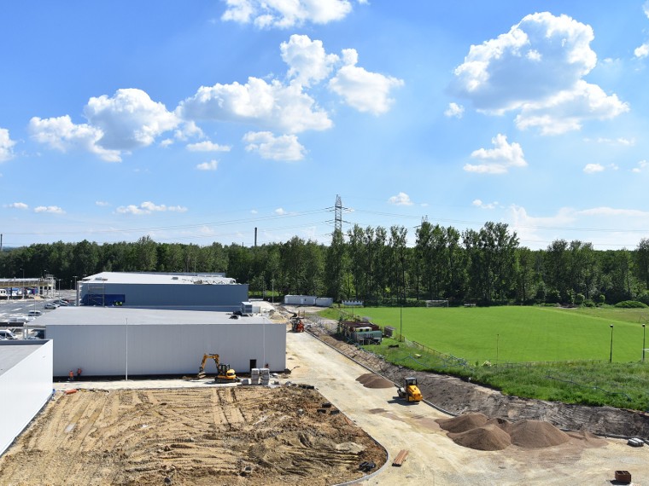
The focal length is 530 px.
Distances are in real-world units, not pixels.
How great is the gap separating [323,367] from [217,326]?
898cm

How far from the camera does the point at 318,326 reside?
207ft

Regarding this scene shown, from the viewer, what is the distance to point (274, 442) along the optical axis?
2375cm

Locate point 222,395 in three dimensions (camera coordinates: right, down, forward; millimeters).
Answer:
(-6273, 9408, 32542)

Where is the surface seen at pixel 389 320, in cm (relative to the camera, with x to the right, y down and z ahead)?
(891, 1056, 7144)

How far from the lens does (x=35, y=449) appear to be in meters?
22.4

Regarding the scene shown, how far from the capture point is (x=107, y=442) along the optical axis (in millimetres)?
23597

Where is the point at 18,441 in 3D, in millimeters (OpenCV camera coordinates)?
(-13507, 8781, 23523)

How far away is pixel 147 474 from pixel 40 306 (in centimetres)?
6958

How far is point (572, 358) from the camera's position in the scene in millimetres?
44302

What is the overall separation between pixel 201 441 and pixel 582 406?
788 inches

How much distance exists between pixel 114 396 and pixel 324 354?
19966mm

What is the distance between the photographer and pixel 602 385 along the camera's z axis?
3116cm

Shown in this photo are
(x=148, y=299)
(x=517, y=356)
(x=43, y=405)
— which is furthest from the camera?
(x=148, y=299)

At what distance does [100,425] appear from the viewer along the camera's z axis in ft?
85.6

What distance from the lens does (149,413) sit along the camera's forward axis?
92.1 feet

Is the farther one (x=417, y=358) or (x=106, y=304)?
(x=106, y=304)

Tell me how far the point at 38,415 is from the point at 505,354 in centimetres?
3567

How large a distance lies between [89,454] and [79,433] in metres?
3.27

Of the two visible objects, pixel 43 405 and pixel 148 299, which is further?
pixel 148 299

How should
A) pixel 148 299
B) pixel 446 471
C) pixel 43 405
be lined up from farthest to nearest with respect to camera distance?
pixel 148 299, pixel 43 405, pixel 446 471

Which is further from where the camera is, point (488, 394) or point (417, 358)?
point (417, 358)

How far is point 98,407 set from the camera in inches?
1147
